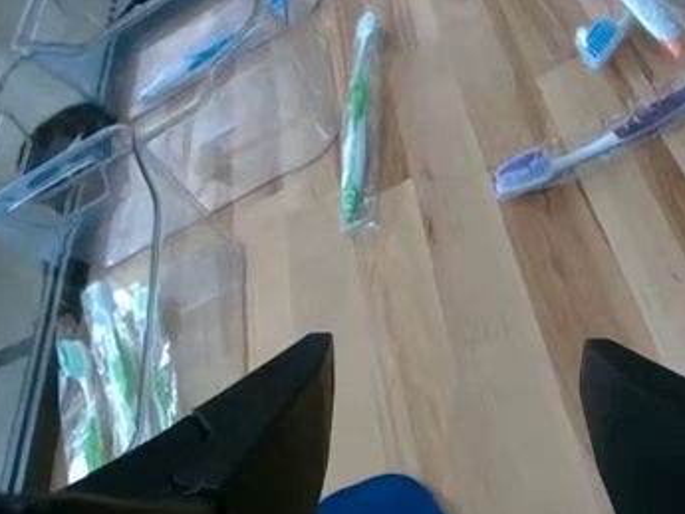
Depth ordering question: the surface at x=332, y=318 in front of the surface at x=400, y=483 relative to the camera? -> No
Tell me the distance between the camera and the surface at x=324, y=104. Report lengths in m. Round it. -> 0.47
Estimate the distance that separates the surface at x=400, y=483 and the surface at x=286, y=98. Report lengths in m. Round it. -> 0.31
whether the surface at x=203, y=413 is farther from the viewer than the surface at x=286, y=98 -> No
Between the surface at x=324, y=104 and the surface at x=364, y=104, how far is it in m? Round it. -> 0.05
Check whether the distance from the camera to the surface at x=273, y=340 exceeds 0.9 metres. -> No
